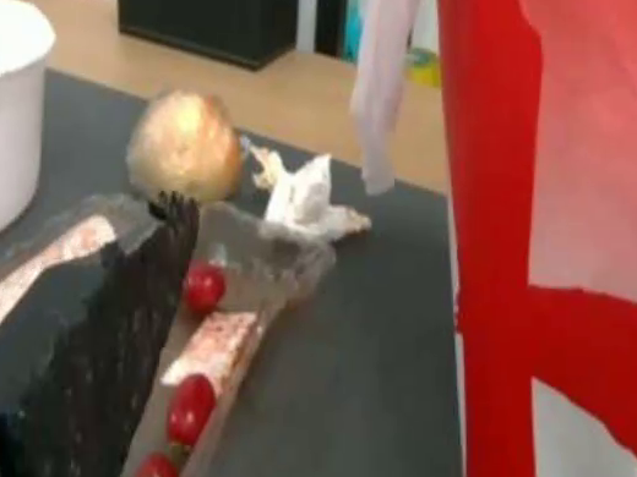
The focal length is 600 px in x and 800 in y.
point <277, 360> / point <186, 171> distance (cm): 15.3
point <277, 360> observed depth (cm): 38.3
straight-line distance point <179, 454> to the tray at pixel <211, 355> (cm): 6.0
the tray at pixel <211, 355> camera range (cm): 35.8
distance from camera to point <407, 252> (cm): 48.2
point <410, 310> range from camera (cm): 43.0
